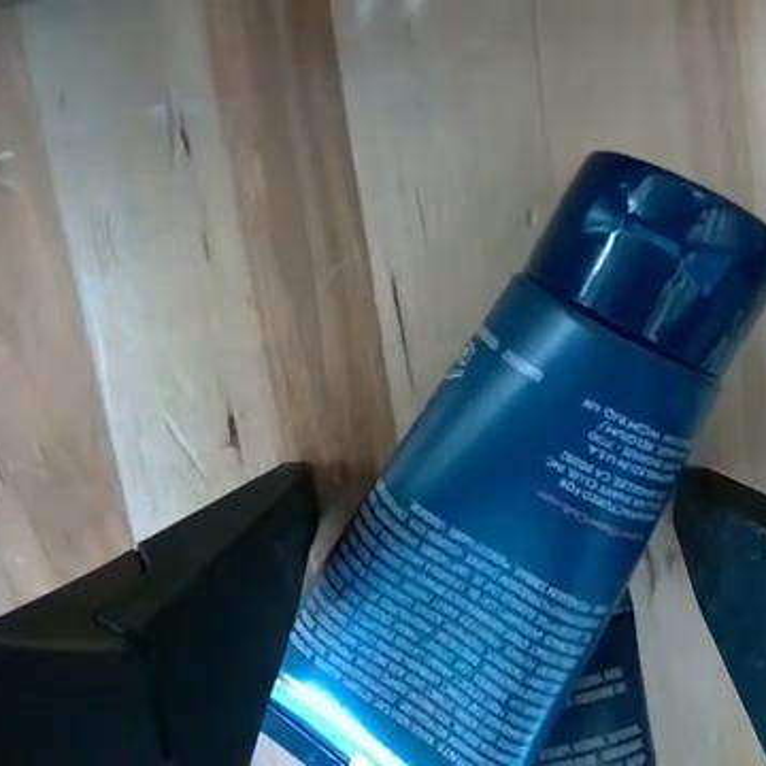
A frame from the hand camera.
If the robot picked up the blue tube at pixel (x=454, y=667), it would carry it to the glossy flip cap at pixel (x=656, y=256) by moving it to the right in the frame.
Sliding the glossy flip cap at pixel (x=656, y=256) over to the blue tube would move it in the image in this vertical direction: down.
